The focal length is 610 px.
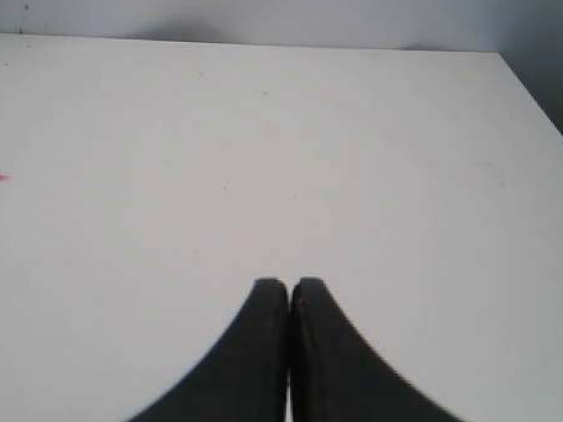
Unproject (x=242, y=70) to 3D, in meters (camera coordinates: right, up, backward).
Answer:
(-0.042, 0.152, -0.652)

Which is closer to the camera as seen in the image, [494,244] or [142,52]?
[494,244]

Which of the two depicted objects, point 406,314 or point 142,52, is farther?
point 142,52

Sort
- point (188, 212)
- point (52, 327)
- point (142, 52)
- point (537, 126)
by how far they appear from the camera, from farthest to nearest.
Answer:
point (142, 52) → point (537, 126) → point (188, 212) → point (52, 327)

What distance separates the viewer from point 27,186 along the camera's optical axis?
18.09 inches

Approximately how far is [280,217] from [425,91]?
27.3cm

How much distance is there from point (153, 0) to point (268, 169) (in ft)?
1.025

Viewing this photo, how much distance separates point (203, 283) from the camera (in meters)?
0.385

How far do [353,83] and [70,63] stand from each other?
30.2 cm

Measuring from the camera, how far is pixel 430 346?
353 millimetres

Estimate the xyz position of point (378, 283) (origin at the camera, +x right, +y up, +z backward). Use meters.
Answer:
(0.062, -0.046, -0.392)

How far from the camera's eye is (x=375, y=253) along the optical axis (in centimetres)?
41.6

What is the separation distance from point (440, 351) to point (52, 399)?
20.9 cm

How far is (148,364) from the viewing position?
0.332 meters

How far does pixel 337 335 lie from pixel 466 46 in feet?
2.275

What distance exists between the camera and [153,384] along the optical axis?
0.322m

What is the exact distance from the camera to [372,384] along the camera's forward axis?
78 mm

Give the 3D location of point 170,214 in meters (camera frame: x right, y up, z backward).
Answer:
(-0.080, -0.002, -0.440)

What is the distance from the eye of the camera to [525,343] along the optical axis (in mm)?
358

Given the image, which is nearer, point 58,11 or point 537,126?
point 537,126

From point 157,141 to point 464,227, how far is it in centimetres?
26.3

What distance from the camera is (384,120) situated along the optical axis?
1.889 ft

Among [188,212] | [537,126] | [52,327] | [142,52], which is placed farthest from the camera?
[142,52]
